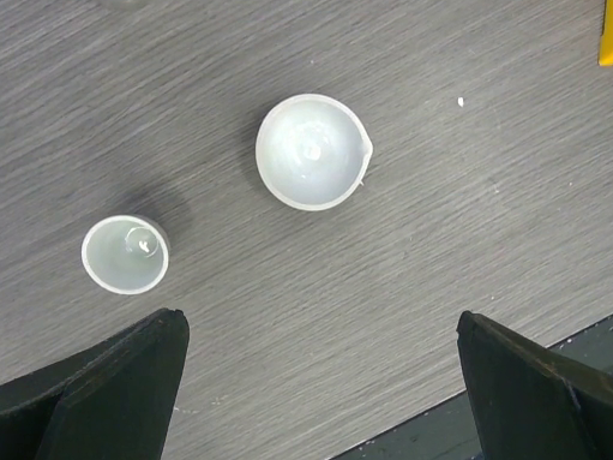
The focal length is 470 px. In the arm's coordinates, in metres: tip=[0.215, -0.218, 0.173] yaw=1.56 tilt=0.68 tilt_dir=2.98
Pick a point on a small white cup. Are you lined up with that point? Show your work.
Small white cup: at (124, 251)
Where the gripper would land if it went straight down: (293, 239)
Offset right in the image ≈ -0.100 m
Offset up in the image ≈ -0.002 m
Image right, in the arm's axes = (cos(yaw), sin(yaw)) = (cos(1.56), sin(1.56)) = (0.011, 1.000)
Image up, in the arm's axes = (-sin(yaw), cos(yaw)) = (-1.000, 0.011)
Move = offset right × image right + offset up × image up = -0.100 × (0.011, 1.000) + (-0.002) × (-1.000, 0.011) = (0.001, -0.100) m
Goal = tip + move = (0.215, -0.218) + (0.001, -0.100) = (0.216, -0.318) m
Distance to move = √(0.001² + (-0.100)²) = 0.100 m
Lined up (within 0.02 m)? 0.100 ≥ 0.02, so no
